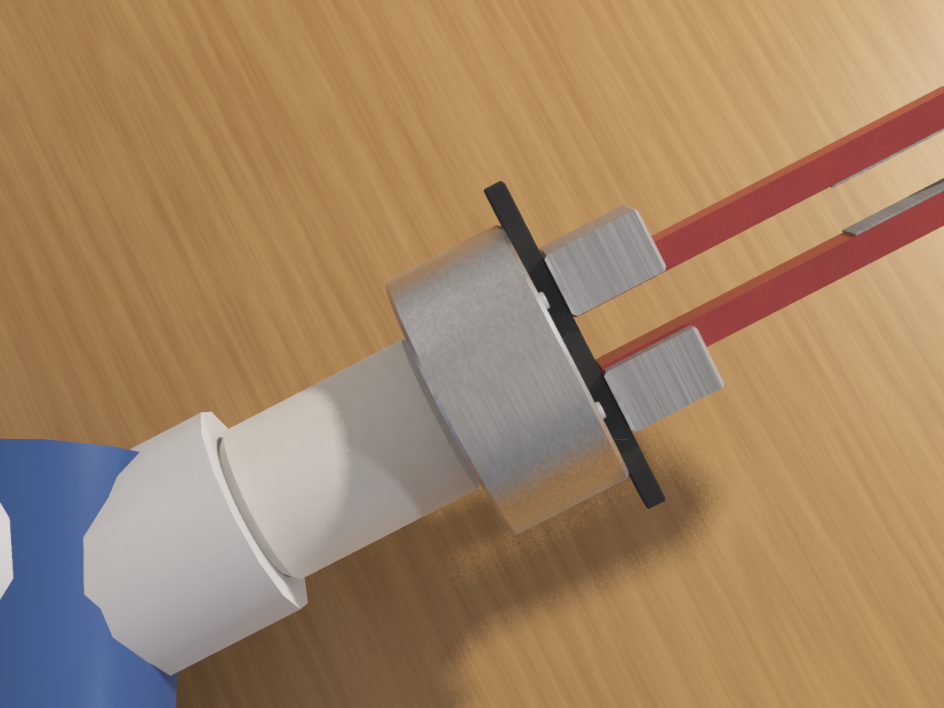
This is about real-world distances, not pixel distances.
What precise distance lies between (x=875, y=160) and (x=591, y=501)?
15.5 centimetres

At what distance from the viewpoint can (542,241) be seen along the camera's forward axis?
57.8cm

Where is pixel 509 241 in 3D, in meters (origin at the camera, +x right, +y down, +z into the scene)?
(0.010, -0.030, 0.453)

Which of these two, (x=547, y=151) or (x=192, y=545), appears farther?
(x=547, y=151)

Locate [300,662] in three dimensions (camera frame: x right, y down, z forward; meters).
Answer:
(-0.055, 0.099, 0.541)

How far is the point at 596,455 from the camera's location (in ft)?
1.461

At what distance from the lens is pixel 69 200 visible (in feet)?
1.915

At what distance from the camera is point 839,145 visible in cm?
46.3

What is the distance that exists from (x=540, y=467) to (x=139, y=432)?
176 millimetres

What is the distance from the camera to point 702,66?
23.43 inches

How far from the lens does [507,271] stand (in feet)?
1.454

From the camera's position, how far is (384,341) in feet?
1.868

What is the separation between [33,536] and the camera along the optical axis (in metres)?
0.445

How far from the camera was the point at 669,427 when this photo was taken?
56.1 centimetres

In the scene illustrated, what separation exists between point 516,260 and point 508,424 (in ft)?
0.143

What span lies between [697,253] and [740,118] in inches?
5.56

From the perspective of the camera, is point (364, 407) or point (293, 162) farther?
point (293, 162)

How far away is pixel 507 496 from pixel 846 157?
131 millimetres

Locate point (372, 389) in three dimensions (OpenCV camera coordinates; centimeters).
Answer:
(-2.7, 1.0, 45.7)

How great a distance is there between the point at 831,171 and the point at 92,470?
0.217m

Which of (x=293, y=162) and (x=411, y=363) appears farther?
(x=293, y=162)
